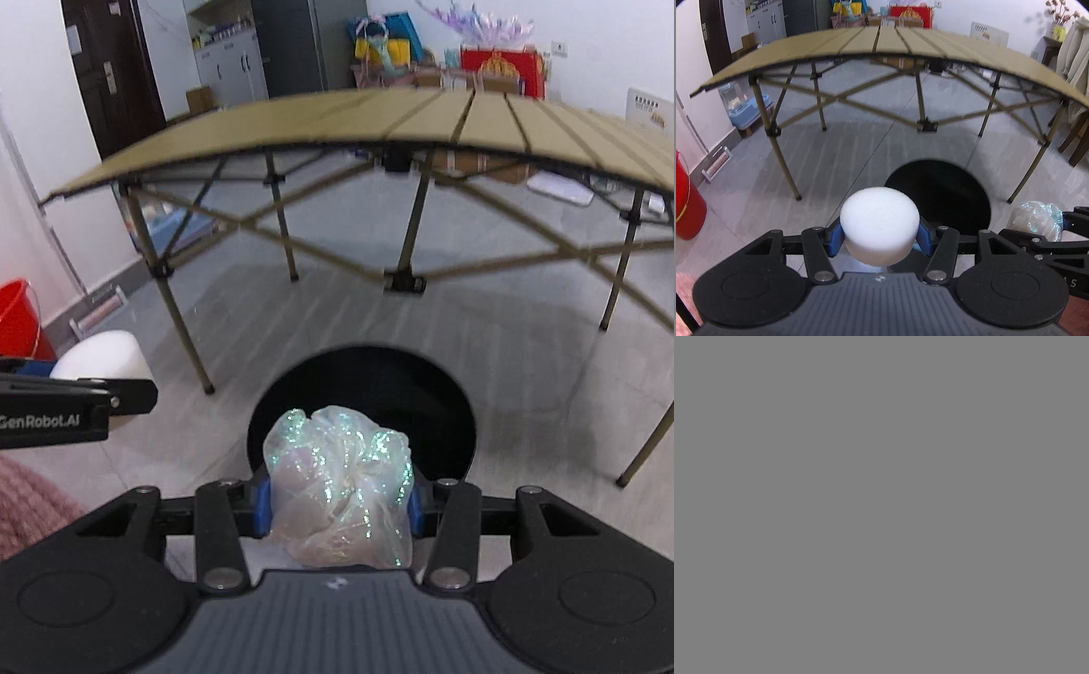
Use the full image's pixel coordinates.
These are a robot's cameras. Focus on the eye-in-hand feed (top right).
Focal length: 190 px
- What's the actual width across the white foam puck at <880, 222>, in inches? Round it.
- Around 2 in, I'd say.
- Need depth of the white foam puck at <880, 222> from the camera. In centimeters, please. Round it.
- The camera is 12 cm from the white foam puck at <880, 222>.
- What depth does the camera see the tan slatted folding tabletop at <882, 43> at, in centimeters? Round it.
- 32 cm from the camera.
